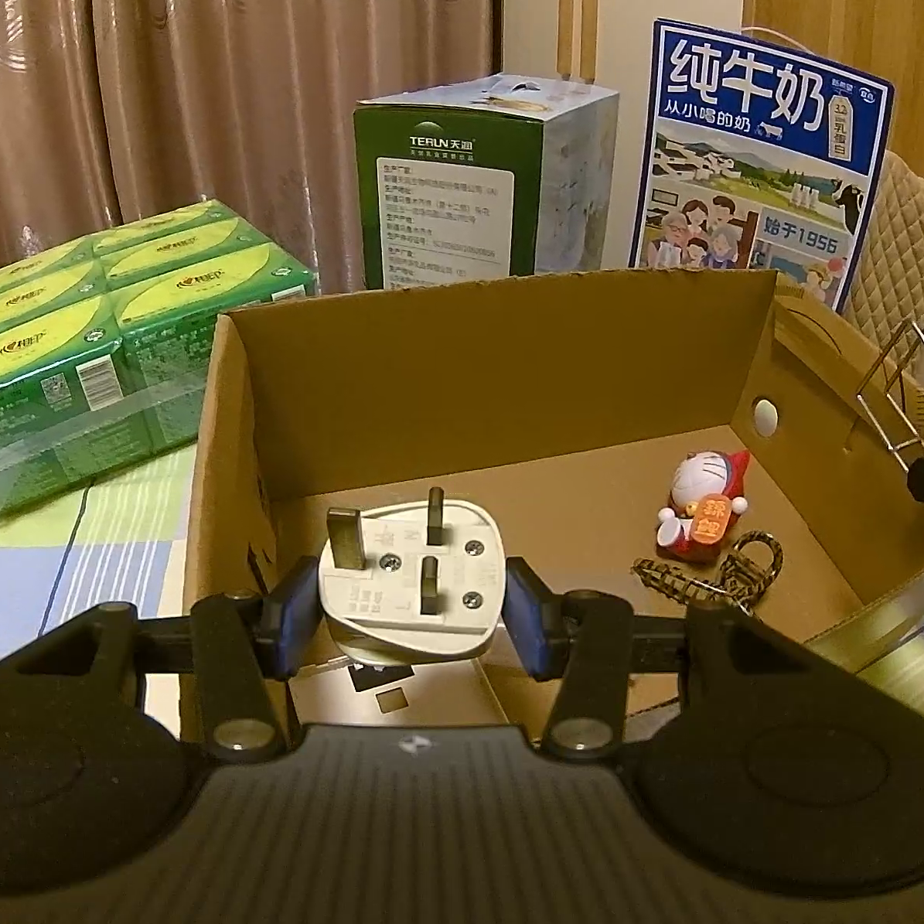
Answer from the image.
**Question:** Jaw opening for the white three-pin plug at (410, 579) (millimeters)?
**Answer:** About 48 millimeters.

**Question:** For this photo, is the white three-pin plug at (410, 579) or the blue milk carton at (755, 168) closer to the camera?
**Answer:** The white three-pin plug.

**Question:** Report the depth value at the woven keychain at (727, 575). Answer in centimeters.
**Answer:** About 28.0 centimeters.

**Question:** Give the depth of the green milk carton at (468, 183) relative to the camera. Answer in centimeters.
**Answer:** About 32.6 centimeters.

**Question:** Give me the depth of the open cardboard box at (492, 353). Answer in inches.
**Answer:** About 11.8 inches.

